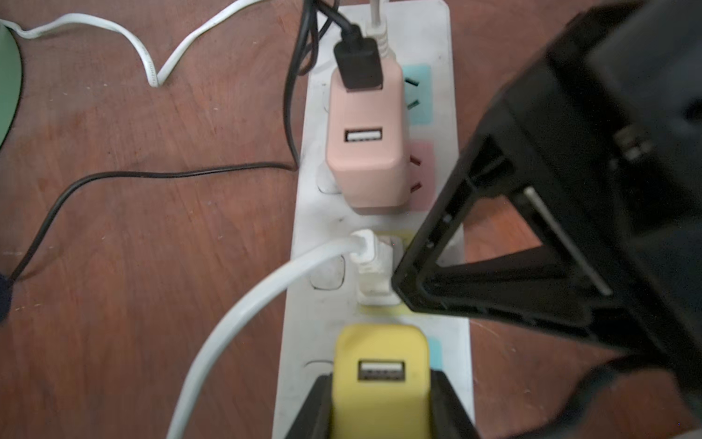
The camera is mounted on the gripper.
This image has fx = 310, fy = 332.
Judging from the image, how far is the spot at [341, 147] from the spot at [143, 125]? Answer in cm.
17.3 cm
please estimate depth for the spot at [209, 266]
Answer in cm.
18.5 cm
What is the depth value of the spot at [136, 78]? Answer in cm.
23.4 cm
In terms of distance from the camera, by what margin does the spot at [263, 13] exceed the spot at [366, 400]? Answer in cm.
13.9 cm
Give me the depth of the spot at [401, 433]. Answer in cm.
8.3 cm
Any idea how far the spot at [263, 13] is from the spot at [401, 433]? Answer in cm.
24.9 cm
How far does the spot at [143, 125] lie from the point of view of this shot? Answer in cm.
22.1 cm
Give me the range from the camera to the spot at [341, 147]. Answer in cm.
11.6 cm
